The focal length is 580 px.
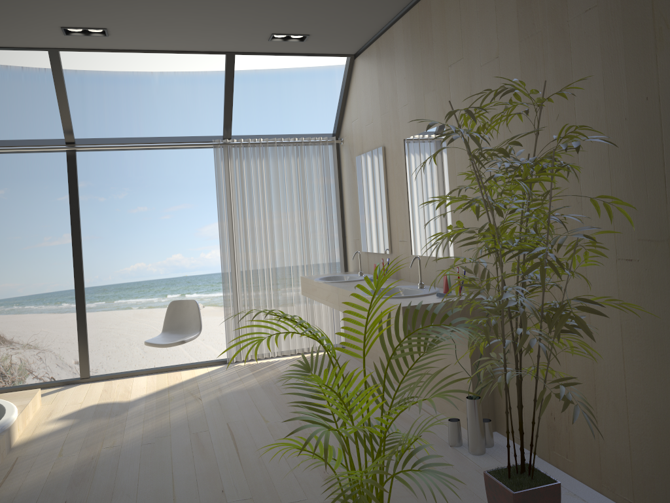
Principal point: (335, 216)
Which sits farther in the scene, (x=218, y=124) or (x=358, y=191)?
(x=218, y=124)

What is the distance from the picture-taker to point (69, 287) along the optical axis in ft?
47.0

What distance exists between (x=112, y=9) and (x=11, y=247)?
1190 cm

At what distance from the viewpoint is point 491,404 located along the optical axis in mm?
3326

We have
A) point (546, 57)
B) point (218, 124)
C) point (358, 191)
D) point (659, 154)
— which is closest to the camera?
point (659, 154)

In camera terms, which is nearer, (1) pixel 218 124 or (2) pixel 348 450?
(2) pixel 348 450

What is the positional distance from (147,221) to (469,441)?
13.3m

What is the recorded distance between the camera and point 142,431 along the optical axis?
3.73 meters

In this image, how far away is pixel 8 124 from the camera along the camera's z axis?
1382cm

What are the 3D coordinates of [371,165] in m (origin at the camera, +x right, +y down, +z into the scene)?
(0.31, -0.44, 4.92)

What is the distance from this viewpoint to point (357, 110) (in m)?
5.25

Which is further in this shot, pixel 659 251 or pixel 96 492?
pixel 96 492

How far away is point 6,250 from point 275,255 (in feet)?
35.8

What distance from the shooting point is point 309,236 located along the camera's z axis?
558 cm

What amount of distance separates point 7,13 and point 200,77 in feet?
39.6

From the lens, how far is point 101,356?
1460cm

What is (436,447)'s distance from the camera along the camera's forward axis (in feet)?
10.4

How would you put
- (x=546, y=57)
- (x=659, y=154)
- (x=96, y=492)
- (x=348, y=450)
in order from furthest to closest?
(x=96, y=492)
(x=546, y=57)
(x=659, y=154)
(x=348, y=450)

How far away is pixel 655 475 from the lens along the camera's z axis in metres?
2.25

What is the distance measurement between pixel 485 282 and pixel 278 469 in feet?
5.02

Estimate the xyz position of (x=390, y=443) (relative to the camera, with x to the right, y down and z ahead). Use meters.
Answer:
(0.19, 0.79, 2.02)

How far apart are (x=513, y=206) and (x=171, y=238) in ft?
46.1

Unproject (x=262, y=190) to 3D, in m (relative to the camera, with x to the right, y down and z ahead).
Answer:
(-0.68, -0.25, 5.49)
